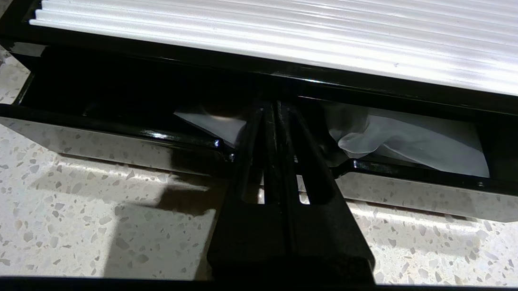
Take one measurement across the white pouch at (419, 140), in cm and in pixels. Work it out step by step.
Physical span ≈ 6.7 cm
Endpoints: (328, 127), (481, 150)
Span in pixels = sqrt((481 - 328)^2 + (150 - 127)^2) = 155 px
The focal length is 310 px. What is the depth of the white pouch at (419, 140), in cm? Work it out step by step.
Depth = focal length * physical span / span in pixels = 310 * 6.7 / 155 = 13.4 cm
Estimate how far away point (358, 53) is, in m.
0.108
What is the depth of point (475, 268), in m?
0.145
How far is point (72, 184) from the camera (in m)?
0.151
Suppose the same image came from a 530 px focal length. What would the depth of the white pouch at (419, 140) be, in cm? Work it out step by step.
Depth = focal length * physical span / span in pixels = 530 * 6.7 / 155 = 22.9 cm
